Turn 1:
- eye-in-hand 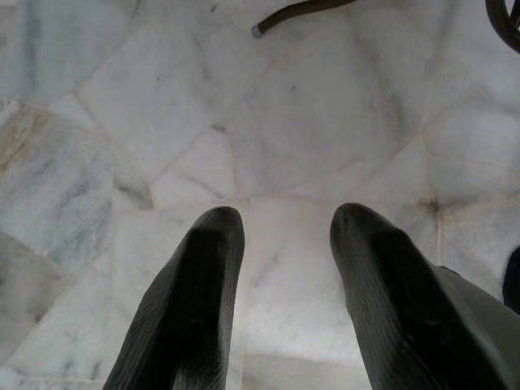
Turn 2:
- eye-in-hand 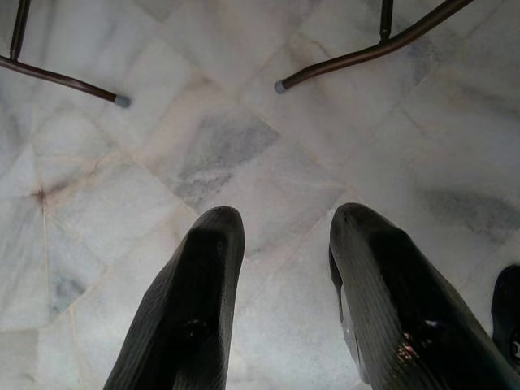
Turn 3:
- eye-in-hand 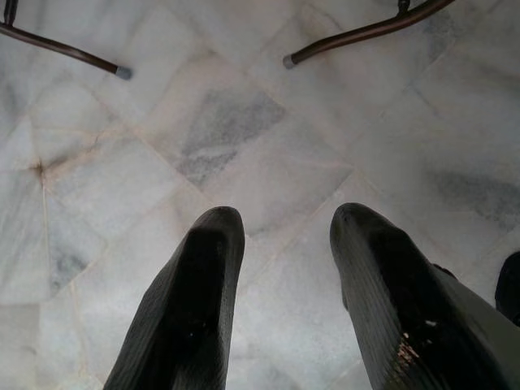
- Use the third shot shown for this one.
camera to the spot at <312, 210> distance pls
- 0.687 m from the camera.
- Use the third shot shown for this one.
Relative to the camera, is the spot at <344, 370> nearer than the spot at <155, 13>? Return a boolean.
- True
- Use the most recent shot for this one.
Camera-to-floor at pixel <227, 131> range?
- Looks like 0.738 m.
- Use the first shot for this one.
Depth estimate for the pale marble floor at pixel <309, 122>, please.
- The pale marble floor at pixel <309, 122> sits about 0.705 m away.
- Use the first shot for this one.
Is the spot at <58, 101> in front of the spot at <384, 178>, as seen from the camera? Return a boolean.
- False
